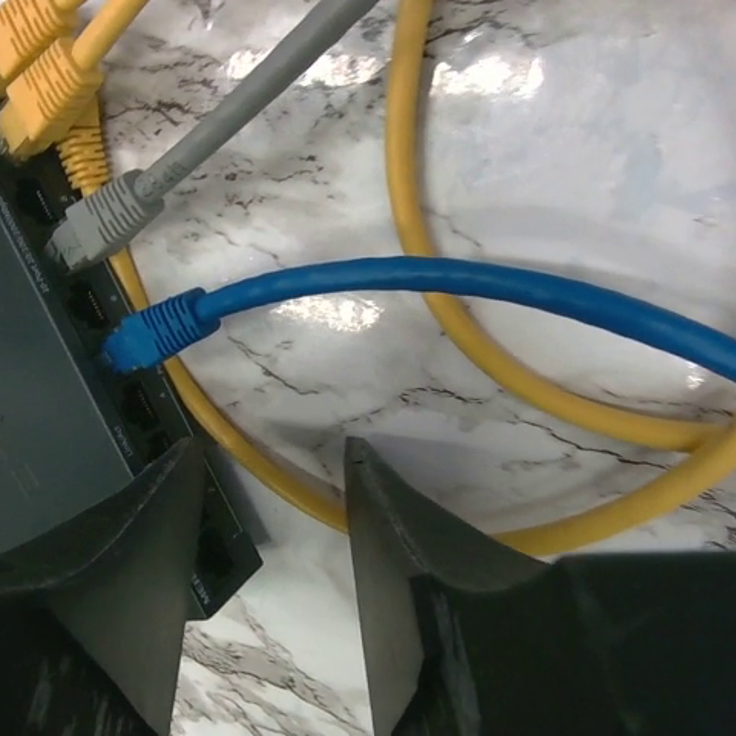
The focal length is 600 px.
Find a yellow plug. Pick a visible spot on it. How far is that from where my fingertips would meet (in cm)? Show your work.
Where the fingertips would meet: at (272, 451), depth ≈ 14.9 cm
Yellow plug: at (80, 149), depth ≈ 15.1 cm
Ahead = object depth - fingertip depth = 15.1 - 14.9 = 0.2 cm
Right of the fingertips ≈ -4.9 cm
Down from the fingertips ≈ -7.6 cm
Distance = sqrt(ahead^2 + right^2 + down^2) = sqrt(0.2^2 + (-4.9)^2 + (-7.6)^2) = 9.0 cm
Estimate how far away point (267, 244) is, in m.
0.145
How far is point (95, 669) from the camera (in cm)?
6.8
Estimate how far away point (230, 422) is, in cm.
16.9
